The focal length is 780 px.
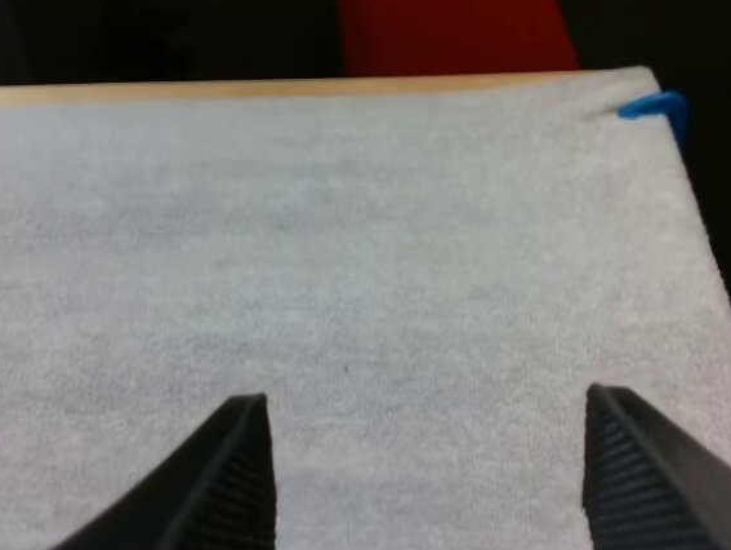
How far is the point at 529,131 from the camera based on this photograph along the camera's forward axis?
613 millimetres

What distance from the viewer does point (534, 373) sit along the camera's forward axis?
42.9 centimetres

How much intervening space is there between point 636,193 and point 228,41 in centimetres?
57.0

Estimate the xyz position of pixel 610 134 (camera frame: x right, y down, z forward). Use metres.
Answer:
(0.186, -0.107, 0.596)

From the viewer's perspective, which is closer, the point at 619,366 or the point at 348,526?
the point at 348,526

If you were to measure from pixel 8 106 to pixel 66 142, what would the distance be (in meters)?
0.11

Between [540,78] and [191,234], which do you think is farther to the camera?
[540,78]

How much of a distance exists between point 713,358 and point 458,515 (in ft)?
0.55

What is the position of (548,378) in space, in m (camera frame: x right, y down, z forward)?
(0.099, 0.056, 0.424)

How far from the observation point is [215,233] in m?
0.57

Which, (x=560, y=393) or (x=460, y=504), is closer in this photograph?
(x=460, y=504)

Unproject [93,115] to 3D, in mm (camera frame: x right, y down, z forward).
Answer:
(-244, -143, 716)

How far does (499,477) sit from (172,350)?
0.21m

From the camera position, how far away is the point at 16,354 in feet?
1.65

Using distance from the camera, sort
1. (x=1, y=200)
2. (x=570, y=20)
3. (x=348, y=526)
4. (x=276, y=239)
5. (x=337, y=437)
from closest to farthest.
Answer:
(x=348, y=526), (x=337, y=437), (x=276, y=239), (x=1, y=200), (x=570, y=20)

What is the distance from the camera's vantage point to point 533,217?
0.53m

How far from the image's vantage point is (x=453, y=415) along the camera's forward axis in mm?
414

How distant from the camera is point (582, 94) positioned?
0.65 meters

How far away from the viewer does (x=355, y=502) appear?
0.38 m

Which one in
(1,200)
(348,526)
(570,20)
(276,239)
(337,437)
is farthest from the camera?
(570,20)

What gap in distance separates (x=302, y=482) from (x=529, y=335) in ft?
0.51

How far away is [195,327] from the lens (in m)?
0.49

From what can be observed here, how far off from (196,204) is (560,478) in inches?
13.67
